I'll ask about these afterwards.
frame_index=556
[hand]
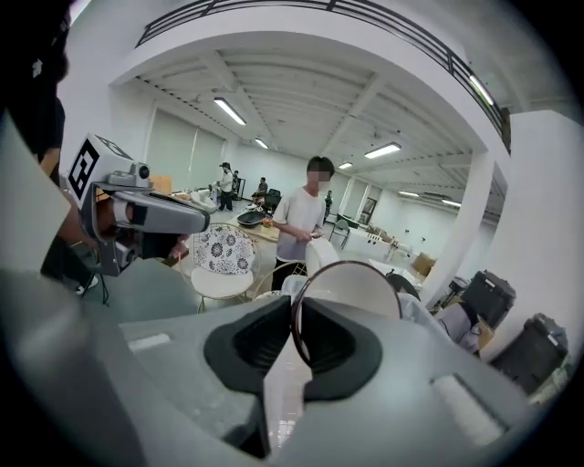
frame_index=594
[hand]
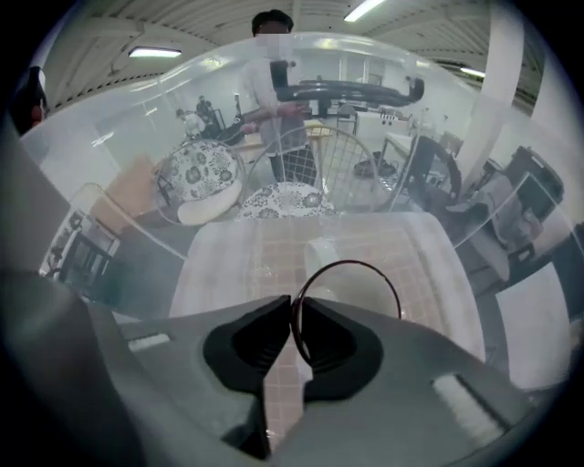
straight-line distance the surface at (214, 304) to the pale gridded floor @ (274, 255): 15 cm
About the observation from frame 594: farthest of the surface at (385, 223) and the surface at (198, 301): the surface at (385, 223)
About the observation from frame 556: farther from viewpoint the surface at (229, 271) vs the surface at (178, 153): the surface at (178, 153)
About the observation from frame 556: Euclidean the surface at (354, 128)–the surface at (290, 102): 136 cm
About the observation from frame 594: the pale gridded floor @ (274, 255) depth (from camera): 27 cm
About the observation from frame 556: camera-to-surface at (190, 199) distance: 322 cm
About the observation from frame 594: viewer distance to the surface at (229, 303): 22 cm
